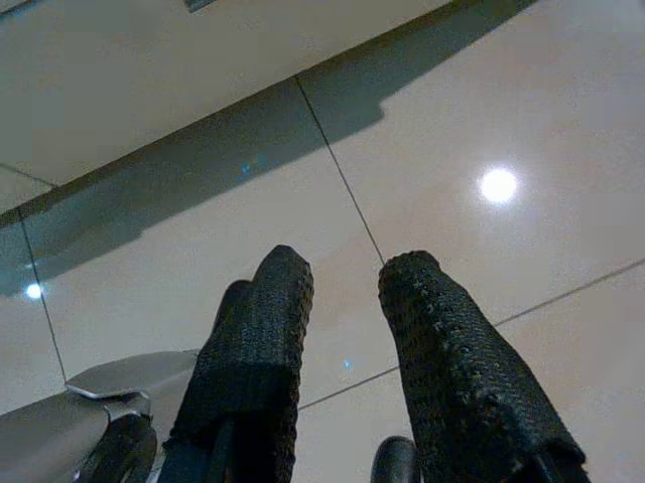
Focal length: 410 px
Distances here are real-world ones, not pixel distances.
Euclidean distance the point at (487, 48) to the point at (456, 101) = 112mm.
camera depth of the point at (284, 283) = 78mm.
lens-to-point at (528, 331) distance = 618mm.
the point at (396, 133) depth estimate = 685mm.
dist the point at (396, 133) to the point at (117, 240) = 523mm.
